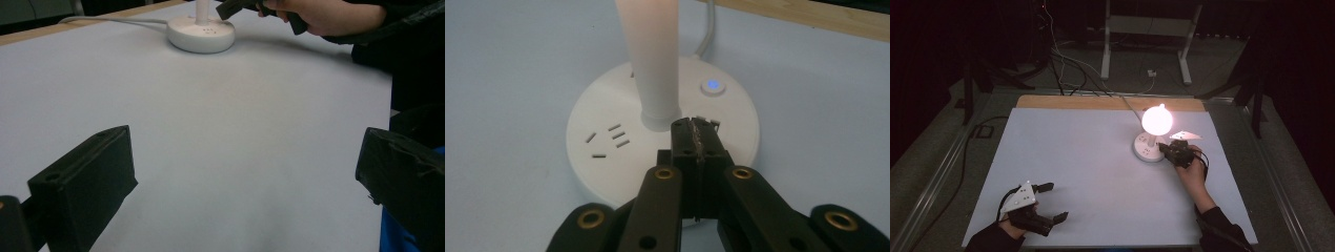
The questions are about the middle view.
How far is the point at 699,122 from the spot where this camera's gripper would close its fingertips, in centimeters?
1.3

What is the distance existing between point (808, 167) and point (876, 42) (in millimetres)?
170

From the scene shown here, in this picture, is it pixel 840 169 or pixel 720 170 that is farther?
pixel 840 169

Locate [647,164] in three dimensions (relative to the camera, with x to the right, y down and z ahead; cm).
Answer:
(-1.0, 2.0, 11.9)

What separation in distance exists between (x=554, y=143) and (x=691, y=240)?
0.115 meters

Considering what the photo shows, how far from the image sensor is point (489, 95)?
19.4 centimetres

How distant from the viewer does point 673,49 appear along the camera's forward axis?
9.3 cm

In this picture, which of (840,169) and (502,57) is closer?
(840,169)

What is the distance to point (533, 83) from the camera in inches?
7.91

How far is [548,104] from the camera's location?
0.186m

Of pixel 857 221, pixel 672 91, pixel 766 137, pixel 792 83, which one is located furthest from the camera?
pixel 792 83

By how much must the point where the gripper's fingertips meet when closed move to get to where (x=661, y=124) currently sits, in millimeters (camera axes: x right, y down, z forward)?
(-12, -9, 16)

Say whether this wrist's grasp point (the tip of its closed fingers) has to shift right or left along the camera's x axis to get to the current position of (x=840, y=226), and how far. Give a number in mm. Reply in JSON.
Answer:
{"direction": "right", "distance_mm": 33}

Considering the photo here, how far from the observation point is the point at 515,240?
0.130m

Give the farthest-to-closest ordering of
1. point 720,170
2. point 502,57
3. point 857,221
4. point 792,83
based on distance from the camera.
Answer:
point 502,57
point 792,83
point 720,170
point 857,221

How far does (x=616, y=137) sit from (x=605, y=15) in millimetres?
191

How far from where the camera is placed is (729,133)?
130 millimetres

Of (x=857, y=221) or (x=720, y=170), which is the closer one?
(x=857, y=221)

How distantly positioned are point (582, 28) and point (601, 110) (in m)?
0.153

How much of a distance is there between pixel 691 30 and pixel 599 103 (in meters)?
0.145

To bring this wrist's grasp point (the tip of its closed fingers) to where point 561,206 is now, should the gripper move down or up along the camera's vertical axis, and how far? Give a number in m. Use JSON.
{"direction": "down", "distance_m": 0.041}

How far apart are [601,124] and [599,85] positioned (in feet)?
0.109

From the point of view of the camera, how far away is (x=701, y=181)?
7.8 cm

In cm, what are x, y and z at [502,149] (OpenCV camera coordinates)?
(-11.9, 1.7, 16.4)

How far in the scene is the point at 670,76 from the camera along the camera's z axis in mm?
104

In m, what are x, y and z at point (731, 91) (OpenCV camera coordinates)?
(0.042, -0.023, 0.149)

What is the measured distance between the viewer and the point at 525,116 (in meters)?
0.180
